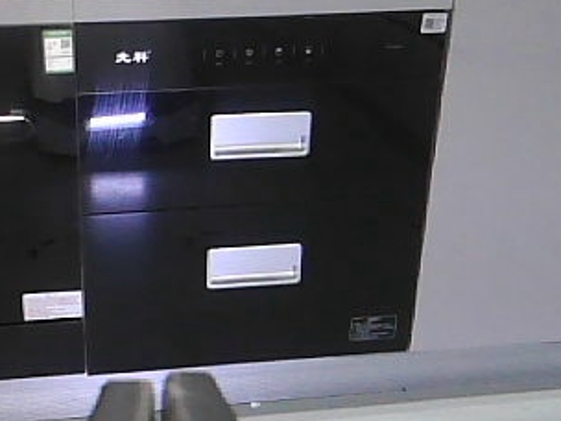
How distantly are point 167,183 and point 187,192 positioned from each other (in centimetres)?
3.8

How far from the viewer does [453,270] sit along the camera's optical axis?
5.449 feet

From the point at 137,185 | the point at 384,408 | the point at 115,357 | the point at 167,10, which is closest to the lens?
the point at 167,10

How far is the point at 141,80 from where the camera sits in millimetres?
1371

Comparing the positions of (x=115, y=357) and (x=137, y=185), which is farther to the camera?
(x=115, y=357)

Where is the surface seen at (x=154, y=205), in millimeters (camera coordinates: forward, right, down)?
(1461, -202, -7)

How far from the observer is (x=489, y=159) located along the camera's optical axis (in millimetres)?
1583

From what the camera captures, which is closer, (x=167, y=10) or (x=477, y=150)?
(x=167, y=10)

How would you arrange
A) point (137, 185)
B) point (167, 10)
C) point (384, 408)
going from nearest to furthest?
point (167, 10) → point (137, 185) → point (384, 408)

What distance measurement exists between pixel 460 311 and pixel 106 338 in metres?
0.64

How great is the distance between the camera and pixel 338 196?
5.068 ft

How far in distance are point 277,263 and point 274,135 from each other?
0.23 meters

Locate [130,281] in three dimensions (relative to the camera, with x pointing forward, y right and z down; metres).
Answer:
(1.505, -0.249, 0.119)

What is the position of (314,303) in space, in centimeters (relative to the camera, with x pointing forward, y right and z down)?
(161.8, 5.8, 16.3)

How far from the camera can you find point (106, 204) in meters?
1.44

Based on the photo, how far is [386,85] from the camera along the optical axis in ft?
4.87

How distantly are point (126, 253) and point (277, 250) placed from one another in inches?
10.13

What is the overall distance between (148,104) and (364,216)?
1.389 feet

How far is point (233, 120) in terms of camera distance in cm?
144.0

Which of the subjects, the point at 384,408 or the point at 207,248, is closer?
the point at 207,248

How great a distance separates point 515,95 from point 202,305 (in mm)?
614

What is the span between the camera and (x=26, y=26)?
1.29m

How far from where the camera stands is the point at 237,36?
138.4cm
